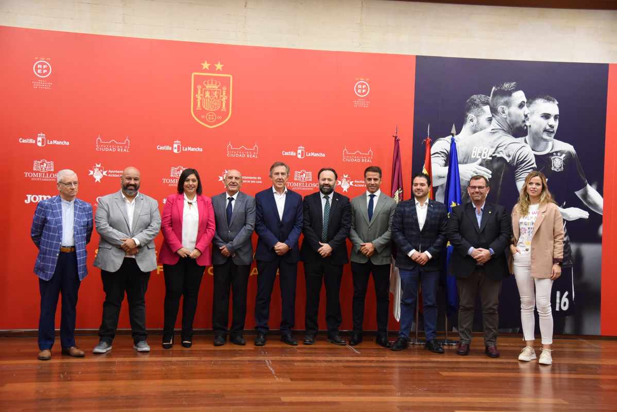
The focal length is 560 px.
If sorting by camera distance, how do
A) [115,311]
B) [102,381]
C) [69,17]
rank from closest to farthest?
[102,381]
[115,311]
[69,17]

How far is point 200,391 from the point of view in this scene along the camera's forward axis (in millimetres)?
3605

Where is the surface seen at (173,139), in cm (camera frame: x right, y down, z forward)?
(-138, -68, 566)

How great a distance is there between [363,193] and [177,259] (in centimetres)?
194

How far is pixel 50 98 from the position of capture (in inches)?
216

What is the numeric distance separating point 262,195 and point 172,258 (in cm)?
103

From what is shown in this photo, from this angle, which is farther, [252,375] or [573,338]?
[573,338]

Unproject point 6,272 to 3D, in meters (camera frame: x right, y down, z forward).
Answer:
(-2.92, 0.64, 5.38)

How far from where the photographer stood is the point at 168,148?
5648 millimetres

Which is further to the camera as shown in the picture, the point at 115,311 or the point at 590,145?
the point at 590,145

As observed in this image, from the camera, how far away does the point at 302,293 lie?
581cm

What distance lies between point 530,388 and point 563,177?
2.89m

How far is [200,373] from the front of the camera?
159 inches

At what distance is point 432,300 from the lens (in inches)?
204

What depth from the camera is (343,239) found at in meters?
5.28

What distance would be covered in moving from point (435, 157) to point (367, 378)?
108 inches

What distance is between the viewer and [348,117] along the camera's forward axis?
5914 mm

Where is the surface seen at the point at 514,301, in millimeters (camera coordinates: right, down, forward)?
(2231, 1033, 6004)

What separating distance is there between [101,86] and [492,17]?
4.27m

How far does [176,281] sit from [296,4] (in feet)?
10.5

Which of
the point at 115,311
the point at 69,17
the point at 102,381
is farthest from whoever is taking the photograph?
the point at 69,17

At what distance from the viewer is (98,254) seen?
4707 mm

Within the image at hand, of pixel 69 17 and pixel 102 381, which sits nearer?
pixel 102 381
